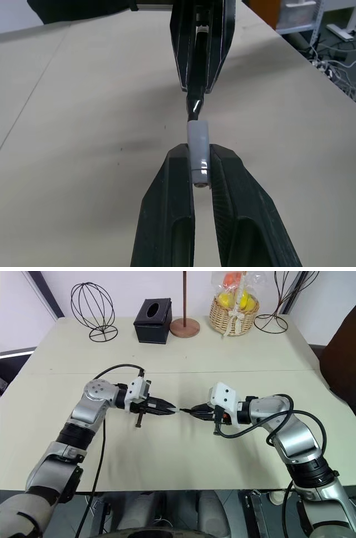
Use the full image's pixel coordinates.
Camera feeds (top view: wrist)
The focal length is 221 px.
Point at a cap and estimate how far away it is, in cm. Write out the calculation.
Location: (198, 147)
Edge pixels: (197, 120), (201, 187)
Apparent size = sqrt((201 - 197)^2 + (187 - 120)^2) = 67 px
Physical size: about 2.9 cm
Depth = focal length * physical size / apparent size = 221 * 2.9 / 67 = 9.6 cm
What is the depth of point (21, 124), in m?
0.28
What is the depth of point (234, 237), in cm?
6.2
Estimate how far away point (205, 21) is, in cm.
12.7
